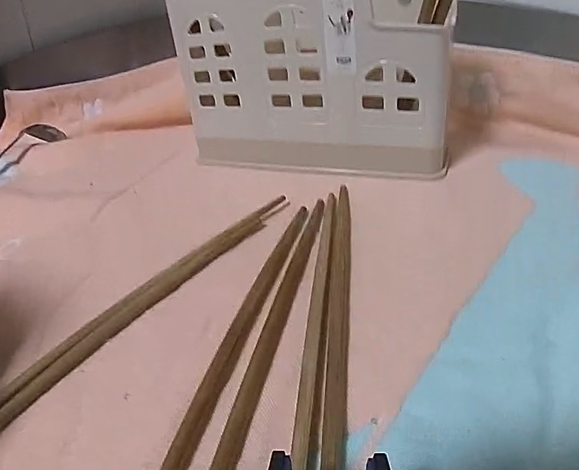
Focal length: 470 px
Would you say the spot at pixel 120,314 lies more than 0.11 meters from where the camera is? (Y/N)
Y
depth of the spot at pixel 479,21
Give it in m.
Estimated at 0.352 meters.
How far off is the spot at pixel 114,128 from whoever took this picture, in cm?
I'd say 48.1 centimeters.
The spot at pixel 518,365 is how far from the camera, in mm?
About 172 millimeters from the camera.
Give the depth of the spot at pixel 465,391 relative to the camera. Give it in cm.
The depth is 16.6 centimeters.
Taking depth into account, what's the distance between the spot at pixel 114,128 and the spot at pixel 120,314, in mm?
About 316 millimeters, straight-line.
